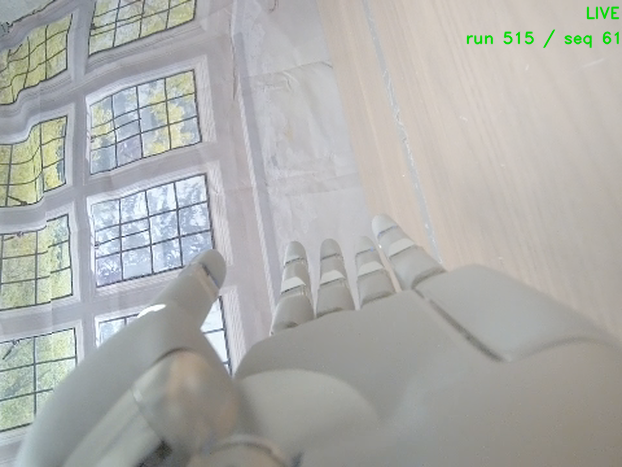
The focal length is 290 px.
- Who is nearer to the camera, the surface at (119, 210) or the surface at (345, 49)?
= surface at (345, 49)
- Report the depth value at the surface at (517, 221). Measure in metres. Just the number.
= 0.163
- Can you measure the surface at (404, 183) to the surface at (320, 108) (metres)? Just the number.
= 0.327
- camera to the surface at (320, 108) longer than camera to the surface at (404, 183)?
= Yes
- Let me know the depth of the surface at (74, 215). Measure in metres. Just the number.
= 0.585
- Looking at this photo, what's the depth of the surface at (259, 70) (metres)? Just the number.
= 0.602
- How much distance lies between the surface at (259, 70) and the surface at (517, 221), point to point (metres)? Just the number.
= 0.578
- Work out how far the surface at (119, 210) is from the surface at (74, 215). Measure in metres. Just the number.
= 0.117
